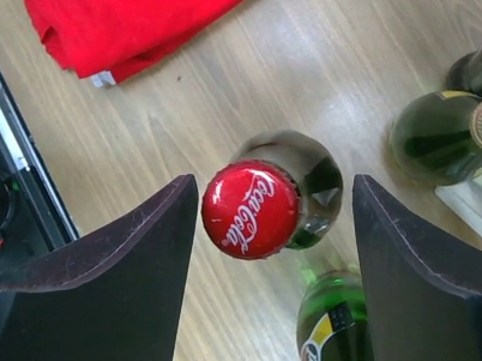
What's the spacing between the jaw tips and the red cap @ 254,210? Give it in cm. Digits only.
2.4

